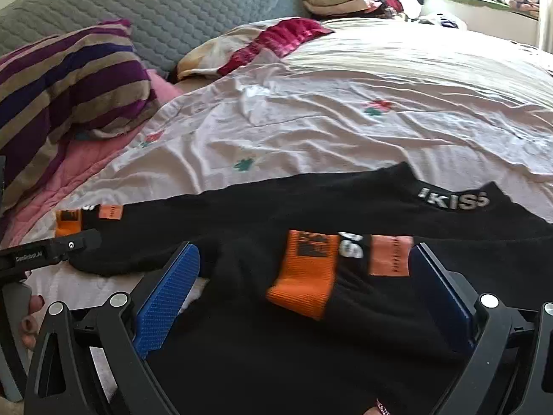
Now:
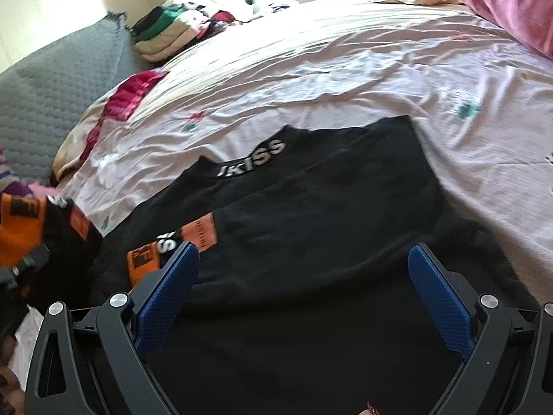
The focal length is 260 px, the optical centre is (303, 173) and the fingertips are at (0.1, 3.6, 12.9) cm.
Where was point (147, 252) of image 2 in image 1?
[321, 244]
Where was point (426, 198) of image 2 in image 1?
out of view
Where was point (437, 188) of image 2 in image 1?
out of view
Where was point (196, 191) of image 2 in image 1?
[389, 198]
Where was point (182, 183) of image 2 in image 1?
[376, 181]
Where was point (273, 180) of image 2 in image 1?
[475, 235]
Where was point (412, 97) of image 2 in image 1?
out of view
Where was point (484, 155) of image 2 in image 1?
out of view
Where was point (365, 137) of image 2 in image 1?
[552, 238]
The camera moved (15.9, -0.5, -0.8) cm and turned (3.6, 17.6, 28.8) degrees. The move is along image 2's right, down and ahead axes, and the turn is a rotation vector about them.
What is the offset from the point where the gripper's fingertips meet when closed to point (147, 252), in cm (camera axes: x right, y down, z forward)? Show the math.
Same point in image 1: (321, 244)
Lens distortion: too large to triangulate
Depth ≈ 24.8 cm
Right of the camera ≈ -17.9 cm
Down from the camera ≈ 9.1 cm
From the fingertips = (right, down, depth) − fingertips = (-17.9, 9.1, 24.8) − (0.1, 3.6, 12.9) = (-18.0, 5.5, 11.9) cm
Would the fingertips close on that exact spot? no
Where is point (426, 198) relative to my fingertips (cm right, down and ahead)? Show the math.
Same point in image 1: out of view, so can't triangulate
Depth ≈ 19.5 cm
Right of the camera ≈ 10.0 cm
Down from the camera ≈ 2.0 cm
From the fingertips = (right, down, depth) − fingertips = (10.0, 2.0, 19.5) − (0.1, 3.6, 12.9) = (9.9, -1.6, 6.6) cm
Would the fingertips close on that exact spot? no
